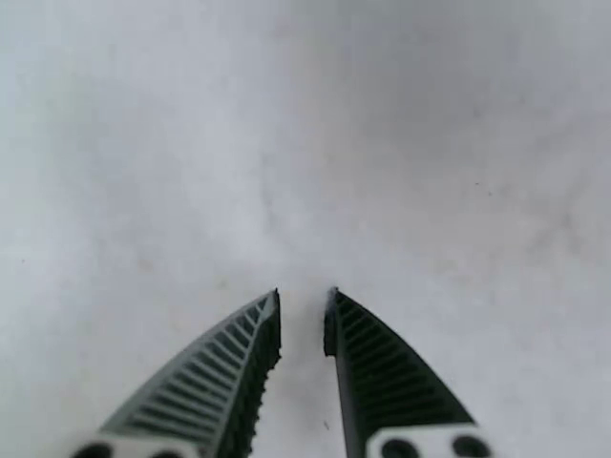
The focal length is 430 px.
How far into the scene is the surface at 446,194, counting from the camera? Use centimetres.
12.5 cm
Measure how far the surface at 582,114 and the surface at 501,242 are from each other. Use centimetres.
4.0 cm
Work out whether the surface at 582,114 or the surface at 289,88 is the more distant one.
the surface at 289,88
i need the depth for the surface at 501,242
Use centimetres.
12.1 cm
